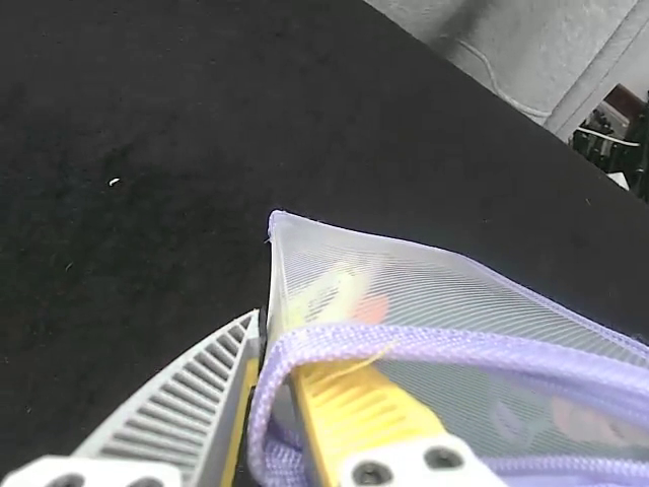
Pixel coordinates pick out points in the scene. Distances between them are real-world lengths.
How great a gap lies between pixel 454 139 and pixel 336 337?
29.1 cm

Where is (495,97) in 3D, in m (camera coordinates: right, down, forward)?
(0.152, -0.117, 0.385)

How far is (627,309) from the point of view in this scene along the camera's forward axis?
352mm

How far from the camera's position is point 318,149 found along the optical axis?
1.051ft

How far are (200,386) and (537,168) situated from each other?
352 millimetres

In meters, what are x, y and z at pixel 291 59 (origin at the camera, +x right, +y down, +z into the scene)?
(-0.015, -0.131, 0.338)

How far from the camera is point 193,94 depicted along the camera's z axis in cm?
30.6

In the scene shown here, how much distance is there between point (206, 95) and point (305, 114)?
0.069m

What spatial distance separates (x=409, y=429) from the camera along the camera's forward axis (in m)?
0.085

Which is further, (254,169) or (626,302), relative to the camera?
(626,302)

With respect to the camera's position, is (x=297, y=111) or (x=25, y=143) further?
(x=297, y=111)

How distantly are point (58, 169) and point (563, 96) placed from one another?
1.630 ft

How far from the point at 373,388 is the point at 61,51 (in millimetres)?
296

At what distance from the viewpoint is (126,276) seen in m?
0.258

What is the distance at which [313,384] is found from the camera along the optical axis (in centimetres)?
10.1

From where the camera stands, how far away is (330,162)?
31.9cm

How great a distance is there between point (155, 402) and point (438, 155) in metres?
0.301

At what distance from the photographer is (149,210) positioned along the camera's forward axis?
0.897 ft

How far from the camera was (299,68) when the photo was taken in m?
0.338

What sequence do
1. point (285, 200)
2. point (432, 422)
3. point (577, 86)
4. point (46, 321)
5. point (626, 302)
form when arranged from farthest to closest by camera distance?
1. point (577, 86)
2. point (626, 302)
3. point (285, 200)
4. point (46, 321)
5. point (432, 422)

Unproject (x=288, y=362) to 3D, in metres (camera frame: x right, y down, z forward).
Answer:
(-0.005, 0.027, 0.102)

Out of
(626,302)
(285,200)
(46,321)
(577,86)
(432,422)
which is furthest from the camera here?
(577,86)

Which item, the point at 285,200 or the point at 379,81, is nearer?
the point at 285,200
